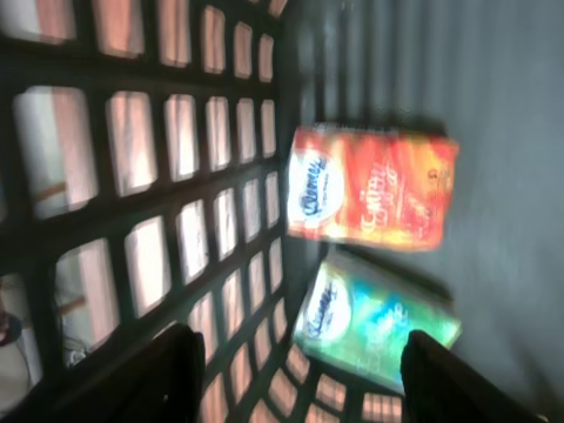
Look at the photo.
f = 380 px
> What's the camera's distance to the spot at pixel [464, 194]?
a. 19.0 cm
b. 35.1 cm
a
> From the camera's viewpoint, is the spot at pixel [205, 38] closer in than the spot at pixel [449, 107]?
a. Yes
b. No
a
> Estimate depth: the spot at pixel [53, 361].
a. 8.5 cm
b. 4.7 cm
c. 15.2 cm
d. 2.6 cm
a
> Quick one: depth of the spot at pixel [95, 123]?
a. 26.4 cm
b. 9.2 cm
c. 15.6 cm
b
> What's the distance to the spot at pixel [522, 216] from the camera position?
a. 10.3 cm
b. 18.5 cm
b
> How long would a straight line from the spot at pixel [398, 230] to the spot at pixel [53, 361] be?
a. 27.9 cm
b. 14.1 cm
c. 55.3 cm
d. 109.4 cm
b
> What's the depth to the spot at pixel [398, 230]?
a. 17.7 cm
b. 10.6 cm
c. 6.4 cm
d. 29.3 cm
a
